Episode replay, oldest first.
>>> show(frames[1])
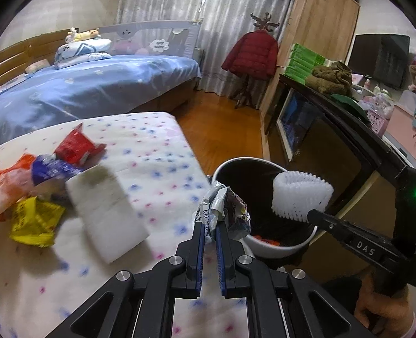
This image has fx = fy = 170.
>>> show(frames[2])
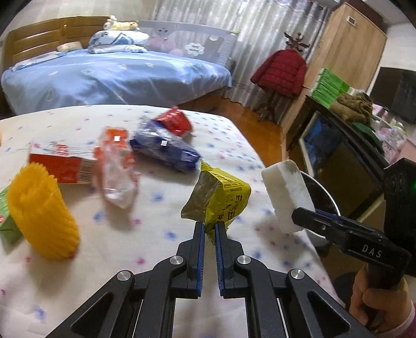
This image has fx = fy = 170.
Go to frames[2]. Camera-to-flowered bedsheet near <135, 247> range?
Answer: about 15.8 centimetres
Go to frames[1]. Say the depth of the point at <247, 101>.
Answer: about 241.5 centimetres
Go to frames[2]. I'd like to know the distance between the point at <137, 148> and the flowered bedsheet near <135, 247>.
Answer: about 14.1 centimetres
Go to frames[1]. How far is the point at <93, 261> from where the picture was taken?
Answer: about 13.6 centimetres
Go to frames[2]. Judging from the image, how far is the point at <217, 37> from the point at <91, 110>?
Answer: about 189.5 centimetres
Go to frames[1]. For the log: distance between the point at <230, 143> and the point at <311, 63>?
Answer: about 110.9 centimetres
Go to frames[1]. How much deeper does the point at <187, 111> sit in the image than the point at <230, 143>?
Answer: about 31.6 centimetres
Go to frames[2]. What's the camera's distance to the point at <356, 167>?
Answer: about 43.4 centimetres
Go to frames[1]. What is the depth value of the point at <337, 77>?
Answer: about 68.3 centimetres
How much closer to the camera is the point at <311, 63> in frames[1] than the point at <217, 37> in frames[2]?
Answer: 42.3 centimetres
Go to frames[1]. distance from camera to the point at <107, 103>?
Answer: about 61.9 centimetres
